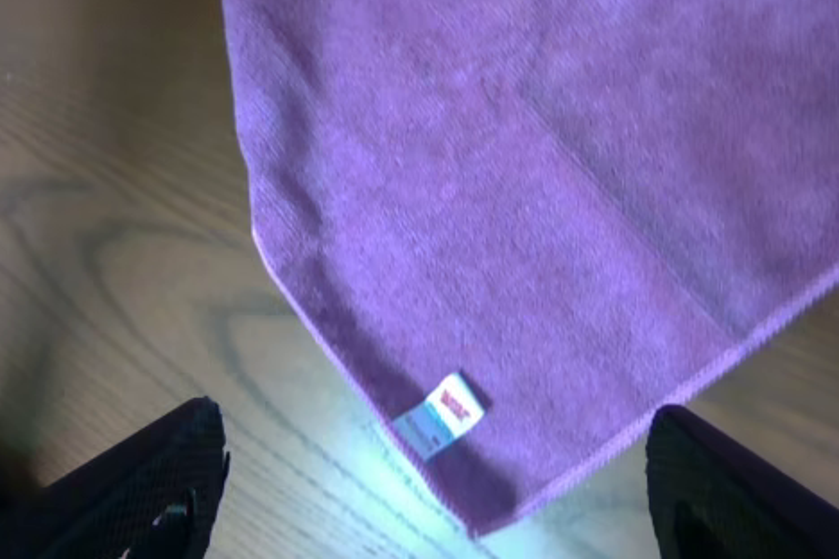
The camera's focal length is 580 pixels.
Is the small white tag at [434, 423]'s width under 4.1 centimetres? (yes/no)
yes
how big is the small white tag at [434, 423] lengthwise
A rough figure will do.
approximately 4 centimetres
What is the Euclidean distance between the purple microfibre cloth at [606, 120] and the small white tag at [434, 423]? A rough figure will do.
approximately 14 centimetres
